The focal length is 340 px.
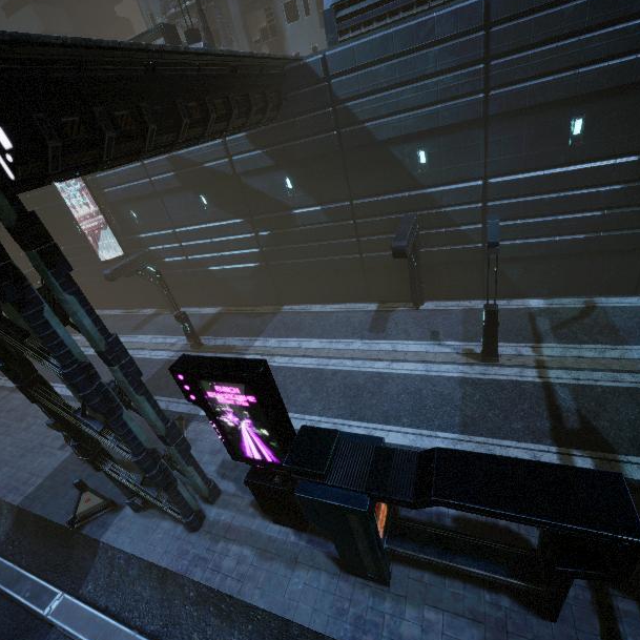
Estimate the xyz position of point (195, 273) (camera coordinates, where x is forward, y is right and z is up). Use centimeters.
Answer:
(2310, -856, 320)

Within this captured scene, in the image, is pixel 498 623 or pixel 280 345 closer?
pixel 498 623

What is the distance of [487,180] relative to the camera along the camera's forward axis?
47.3 feet

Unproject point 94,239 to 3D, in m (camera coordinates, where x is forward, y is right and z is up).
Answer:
(24.55, -16.64, 5.96)

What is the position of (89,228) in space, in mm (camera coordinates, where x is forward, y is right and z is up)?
(24454, -16882, 6712)

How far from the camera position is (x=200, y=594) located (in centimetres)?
933

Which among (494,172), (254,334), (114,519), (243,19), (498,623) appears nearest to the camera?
(498,623)

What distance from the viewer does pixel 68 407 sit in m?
8.76

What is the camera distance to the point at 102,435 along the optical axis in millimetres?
8824

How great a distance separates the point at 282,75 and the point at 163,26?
9462 millimetres

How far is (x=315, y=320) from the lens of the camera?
1962 cm

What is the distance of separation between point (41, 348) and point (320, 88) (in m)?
14.1

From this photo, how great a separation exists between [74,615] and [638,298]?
2349cm

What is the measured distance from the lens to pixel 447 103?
522 inches

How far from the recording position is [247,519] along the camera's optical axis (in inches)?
412

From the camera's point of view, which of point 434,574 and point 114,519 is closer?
point 434,574

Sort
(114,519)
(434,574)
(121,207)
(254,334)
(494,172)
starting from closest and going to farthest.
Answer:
(434,574), (114,519), (494,172), (254,334), (121,207)

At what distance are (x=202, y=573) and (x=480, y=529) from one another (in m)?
7.71

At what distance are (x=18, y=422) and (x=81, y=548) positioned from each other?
34.4ft

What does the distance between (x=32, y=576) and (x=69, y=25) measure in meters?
47.2

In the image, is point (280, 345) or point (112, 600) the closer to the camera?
point (112, 600)

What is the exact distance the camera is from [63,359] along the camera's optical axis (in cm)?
703

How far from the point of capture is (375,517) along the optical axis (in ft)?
25.1
